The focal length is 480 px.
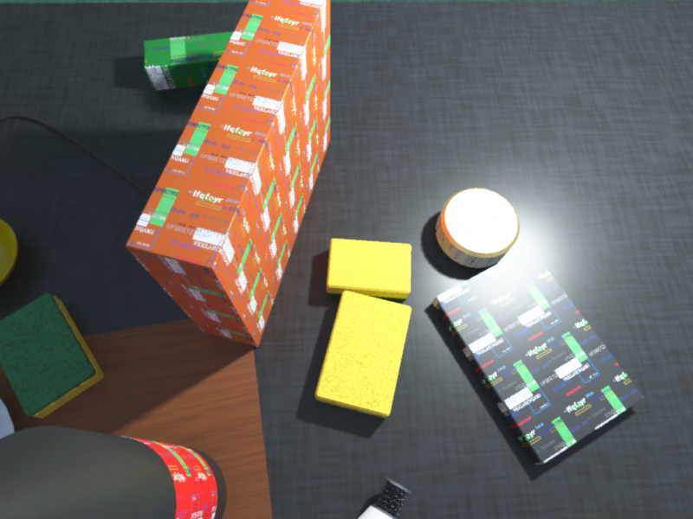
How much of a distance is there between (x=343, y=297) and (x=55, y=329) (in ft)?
0.911

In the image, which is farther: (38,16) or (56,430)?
(38,16)

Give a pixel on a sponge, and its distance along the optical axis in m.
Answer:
[369,269], 0.497 m

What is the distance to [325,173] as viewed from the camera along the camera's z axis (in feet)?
1.879

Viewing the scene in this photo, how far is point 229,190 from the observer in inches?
12.64

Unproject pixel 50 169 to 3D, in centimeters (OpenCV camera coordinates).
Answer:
(-34.5, -10.5, 56.3)

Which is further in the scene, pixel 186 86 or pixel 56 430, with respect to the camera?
pixel 186 86

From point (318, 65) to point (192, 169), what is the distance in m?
0.175

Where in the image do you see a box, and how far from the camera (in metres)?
[242,171], 0.327 metres

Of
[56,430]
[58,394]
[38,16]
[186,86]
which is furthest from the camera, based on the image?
[38,16]

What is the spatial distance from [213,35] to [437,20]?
311 millimetres

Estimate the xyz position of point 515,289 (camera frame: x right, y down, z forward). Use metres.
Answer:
(0.176, 0.031, 0.503)

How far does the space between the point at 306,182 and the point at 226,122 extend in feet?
0.576

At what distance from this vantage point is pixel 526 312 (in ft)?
1.617

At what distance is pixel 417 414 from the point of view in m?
0.466

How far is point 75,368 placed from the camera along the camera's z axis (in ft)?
1.471

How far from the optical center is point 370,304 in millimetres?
483

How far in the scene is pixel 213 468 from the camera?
41.5 centimetres

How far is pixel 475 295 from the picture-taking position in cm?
49.8

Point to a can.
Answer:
(477,227)
